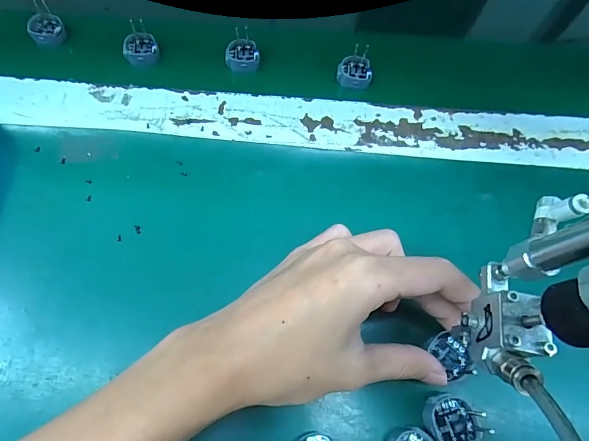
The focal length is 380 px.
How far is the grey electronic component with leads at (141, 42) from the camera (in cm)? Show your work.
Edge pixels: (141, 18), (141, 67)
Real span ≈ 4.2 cm
Span in the image = 67 - 18 = 49 px
Distance from the camera = focal length · real span / span in the image = 380 · 4.2 / 49 = 32.6 cm
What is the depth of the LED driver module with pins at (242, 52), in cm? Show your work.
Edge pixels: (245, 25), (245, 72)
Real span ≈ 4.0 cm
Span in the image = 72 - 25 = 47 px
Distance from the camera = focal length · real span / span in the image = 380 · 4.0 / 47 = 32.3 cm
